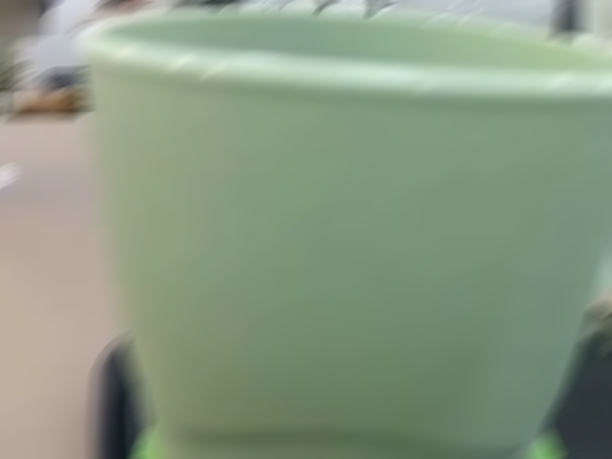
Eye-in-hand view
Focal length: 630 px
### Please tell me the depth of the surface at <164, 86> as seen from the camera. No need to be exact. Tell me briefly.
6 cm, roughly.

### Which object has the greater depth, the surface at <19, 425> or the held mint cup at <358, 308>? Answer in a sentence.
The surface at <19, 425>, it's more distant.

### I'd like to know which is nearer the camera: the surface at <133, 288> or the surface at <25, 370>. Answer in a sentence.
The surface at <133, 288> is nearer.

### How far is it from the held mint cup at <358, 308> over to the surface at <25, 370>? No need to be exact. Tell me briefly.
Roughly 24 cm.

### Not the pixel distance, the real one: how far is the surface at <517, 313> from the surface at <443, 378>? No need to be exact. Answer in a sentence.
The distance is about 1 cm.

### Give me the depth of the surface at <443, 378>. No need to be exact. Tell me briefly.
Estimated at 7 cm.

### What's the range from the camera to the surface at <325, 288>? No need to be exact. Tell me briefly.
Estimated at 6 cm.

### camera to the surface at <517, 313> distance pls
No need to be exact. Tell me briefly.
Approximately 7 cm.

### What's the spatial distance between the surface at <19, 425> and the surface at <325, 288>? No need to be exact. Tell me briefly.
Close to 21 cm.

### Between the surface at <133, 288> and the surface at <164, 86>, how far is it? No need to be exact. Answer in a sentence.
The distance is about 3 cm.

